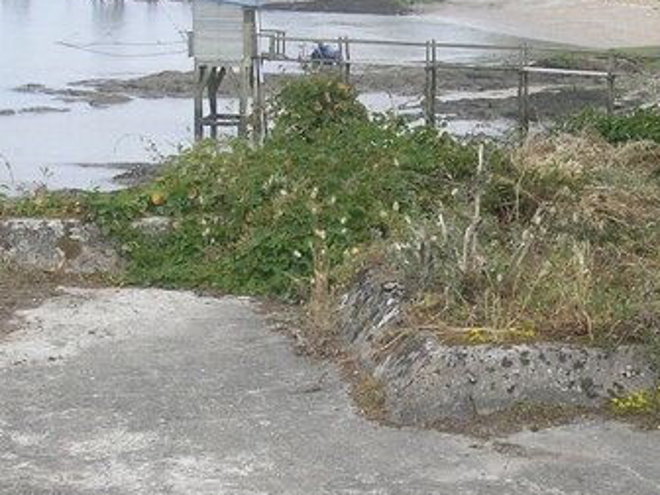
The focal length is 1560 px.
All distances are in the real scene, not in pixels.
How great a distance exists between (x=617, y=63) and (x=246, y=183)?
31563 mm

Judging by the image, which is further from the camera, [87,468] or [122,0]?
[122,0]

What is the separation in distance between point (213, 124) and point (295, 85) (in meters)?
11.2

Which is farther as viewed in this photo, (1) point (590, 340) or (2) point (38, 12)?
(2) point (38, 12)

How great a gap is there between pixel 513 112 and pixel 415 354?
28802mm

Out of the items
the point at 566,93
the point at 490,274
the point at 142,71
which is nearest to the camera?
the point at 490,274

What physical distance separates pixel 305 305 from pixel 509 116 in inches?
1039

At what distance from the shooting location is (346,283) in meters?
8.35

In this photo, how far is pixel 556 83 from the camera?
40212 millimetres

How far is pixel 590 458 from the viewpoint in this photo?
5.99 m

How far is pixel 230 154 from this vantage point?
11.0m

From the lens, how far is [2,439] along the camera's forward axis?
6416 millimetres

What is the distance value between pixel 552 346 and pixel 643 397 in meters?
0.44

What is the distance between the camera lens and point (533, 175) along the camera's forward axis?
29.8 feet

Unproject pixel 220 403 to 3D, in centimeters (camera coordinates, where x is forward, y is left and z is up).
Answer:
(690, 48, -69)

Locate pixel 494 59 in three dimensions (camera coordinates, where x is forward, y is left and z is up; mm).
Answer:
(46513, -4888, 5578)

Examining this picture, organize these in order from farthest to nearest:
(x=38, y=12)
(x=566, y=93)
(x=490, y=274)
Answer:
(x=38, y=12) → (x=566, y=93) → (x=490, y=274)

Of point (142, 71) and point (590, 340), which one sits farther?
point (142, 71)

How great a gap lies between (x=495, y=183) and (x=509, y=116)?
25.9 metres

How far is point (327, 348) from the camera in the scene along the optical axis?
25.6ft

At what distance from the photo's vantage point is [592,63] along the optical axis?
4197cm

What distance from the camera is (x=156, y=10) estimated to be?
3006 inches

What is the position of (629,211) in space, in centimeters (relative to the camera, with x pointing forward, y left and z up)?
(866, -168, 21)
